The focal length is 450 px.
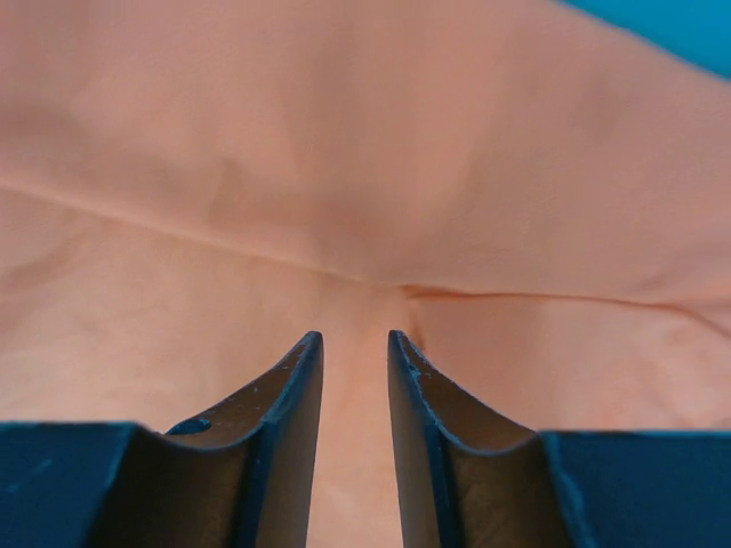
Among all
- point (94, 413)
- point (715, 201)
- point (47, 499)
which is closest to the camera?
point (47, 499)

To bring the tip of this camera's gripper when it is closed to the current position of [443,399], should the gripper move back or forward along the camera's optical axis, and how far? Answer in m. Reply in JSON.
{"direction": "back", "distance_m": 0.059}

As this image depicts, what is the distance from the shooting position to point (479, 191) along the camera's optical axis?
0.161 metres

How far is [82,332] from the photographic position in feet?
0.596

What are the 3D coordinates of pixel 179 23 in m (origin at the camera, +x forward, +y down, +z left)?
(0.137, -0.079, 0.057)

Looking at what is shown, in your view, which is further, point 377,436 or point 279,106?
point 377,436

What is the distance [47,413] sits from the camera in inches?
7.76

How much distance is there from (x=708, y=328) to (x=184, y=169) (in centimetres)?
22.2

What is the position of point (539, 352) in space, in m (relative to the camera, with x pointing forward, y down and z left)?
(0.195, 0.033, -0.076)

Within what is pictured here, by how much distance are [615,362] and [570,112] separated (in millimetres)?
113

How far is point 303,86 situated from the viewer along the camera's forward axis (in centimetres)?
14.4

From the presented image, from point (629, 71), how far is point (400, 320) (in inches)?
4.73

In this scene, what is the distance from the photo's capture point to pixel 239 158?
0.504 ft

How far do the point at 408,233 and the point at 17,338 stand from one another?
0.539ft

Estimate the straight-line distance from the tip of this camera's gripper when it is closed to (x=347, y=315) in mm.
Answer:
36

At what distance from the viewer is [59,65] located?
14.0 cm

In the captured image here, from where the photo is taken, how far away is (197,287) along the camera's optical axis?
17.6 cm

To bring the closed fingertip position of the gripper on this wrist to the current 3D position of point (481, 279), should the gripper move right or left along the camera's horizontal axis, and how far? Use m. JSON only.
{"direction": "right", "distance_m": 0.050}

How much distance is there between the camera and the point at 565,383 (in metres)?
0.203

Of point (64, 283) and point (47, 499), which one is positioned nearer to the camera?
point (47, 499)

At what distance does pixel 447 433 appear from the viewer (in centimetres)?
6.9

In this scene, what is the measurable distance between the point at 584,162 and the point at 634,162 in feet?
0.060

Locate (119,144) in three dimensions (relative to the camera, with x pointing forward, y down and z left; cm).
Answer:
(14.9, -4.5, 8.3)

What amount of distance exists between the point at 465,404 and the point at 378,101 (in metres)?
0.103

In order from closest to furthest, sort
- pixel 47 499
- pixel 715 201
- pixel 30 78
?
pixel 47 499 → pixel 30 78 → pixel 715 201

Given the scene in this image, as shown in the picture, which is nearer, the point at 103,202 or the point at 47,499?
the point at 47,499

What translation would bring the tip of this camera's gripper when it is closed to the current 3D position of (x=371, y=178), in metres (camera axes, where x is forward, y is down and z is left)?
(0.009, -0.055, -0.006)
